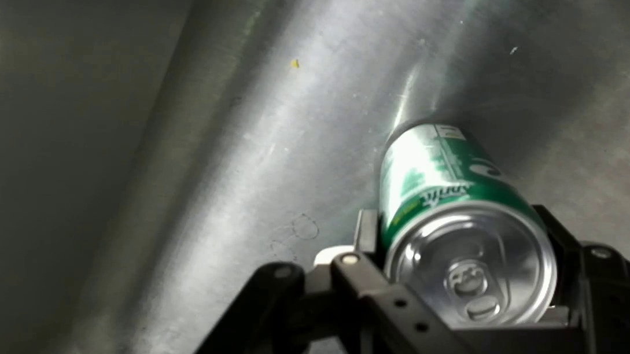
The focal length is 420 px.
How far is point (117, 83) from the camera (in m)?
0.163
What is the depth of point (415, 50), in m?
0.204
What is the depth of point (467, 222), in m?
0.132
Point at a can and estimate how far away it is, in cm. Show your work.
Position in the image: (464, 236)
Edge pixels: (380, 233), (538, 216)
Apparent span = √((538 - 380)² + (233 - 216)²) = 159 px
True span ≈ 5.1 cm
Depth = focal length × true span / apparent span = 420 × 5.1 / 159 = 13.5 cm
